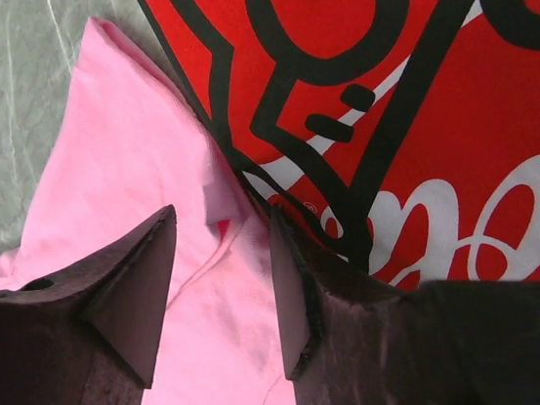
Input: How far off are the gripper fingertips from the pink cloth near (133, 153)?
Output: 6 cm
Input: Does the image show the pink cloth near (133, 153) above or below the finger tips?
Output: above
